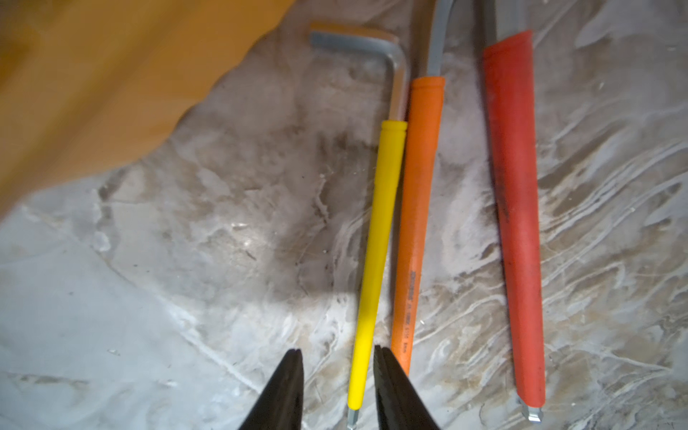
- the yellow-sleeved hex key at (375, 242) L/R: Right.
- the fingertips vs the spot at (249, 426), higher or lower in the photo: Higher.
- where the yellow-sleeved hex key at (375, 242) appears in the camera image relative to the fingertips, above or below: Above.
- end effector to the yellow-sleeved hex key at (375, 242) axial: 2.5 centimetres.
